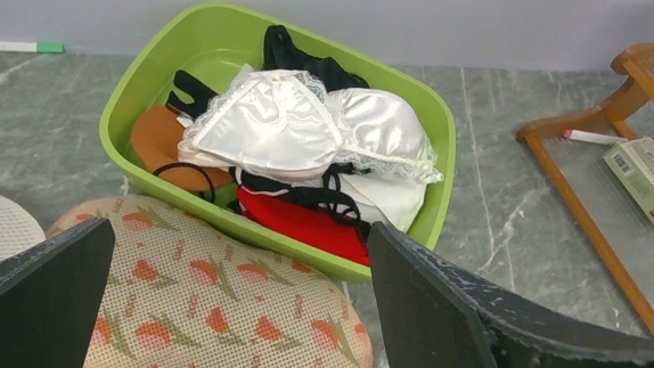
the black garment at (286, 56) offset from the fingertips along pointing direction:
37.6 centimeters
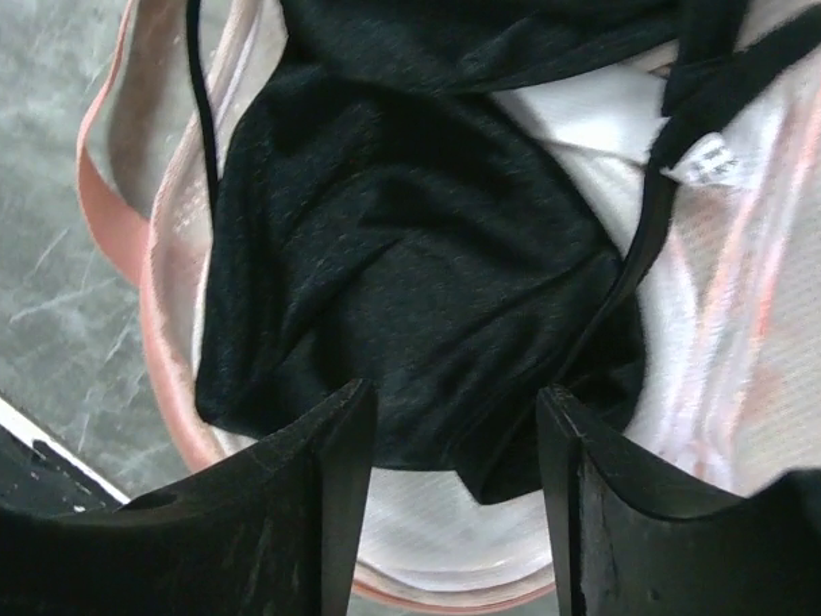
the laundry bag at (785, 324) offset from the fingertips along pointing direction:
3.6 centimeters
